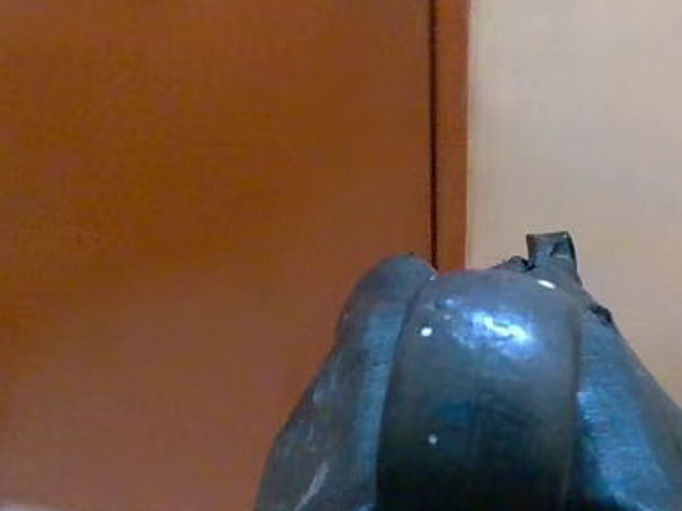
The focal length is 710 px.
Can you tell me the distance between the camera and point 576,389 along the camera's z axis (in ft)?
0.196

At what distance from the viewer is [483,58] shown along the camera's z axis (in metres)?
0.680

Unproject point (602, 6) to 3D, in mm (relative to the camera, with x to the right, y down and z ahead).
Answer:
(237, -227, 619)

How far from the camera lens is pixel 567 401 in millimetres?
58

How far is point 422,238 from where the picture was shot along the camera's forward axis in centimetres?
78.2

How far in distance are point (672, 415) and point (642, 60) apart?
2.106ft

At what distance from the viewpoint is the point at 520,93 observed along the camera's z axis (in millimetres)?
681

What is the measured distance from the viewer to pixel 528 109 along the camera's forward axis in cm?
68.4

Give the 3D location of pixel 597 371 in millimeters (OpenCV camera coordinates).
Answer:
(24, 11, 63)

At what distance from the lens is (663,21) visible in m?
0.604

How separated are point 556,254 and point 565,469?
4.1 cm

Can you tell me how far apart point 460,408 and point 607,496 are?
0.045 ft

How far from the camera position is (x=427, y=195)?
2.501ft

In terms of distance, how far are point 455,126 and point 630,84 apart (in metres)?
0.175

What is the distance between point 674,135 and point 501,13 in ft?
0.658

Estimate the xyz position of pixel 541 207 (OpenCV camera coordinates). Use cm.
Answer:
(20.8, -5.0, 71.9)

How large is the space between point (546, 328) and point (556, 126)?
26.13 inches

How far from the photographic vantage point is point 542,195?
0.713 meters
